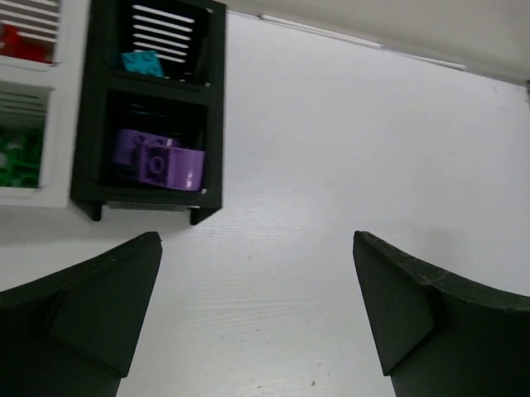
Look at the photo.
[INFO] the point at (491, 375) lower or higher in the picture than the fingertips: lower
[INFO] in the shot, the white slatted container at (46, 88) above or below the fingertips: above
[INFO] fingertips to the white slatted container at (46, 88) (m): 0.195
